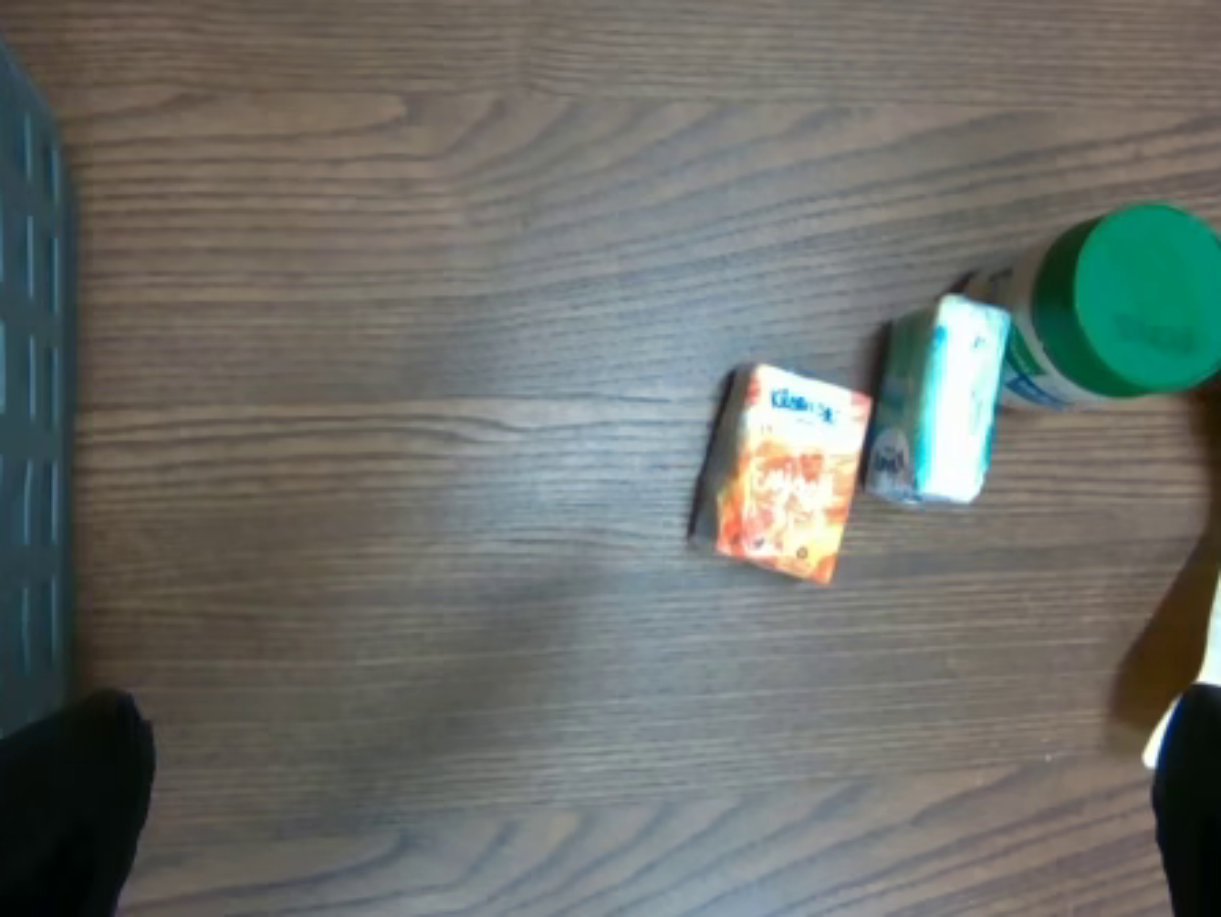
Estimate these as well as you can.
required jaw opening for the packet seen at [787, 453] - 5.5 centimeters
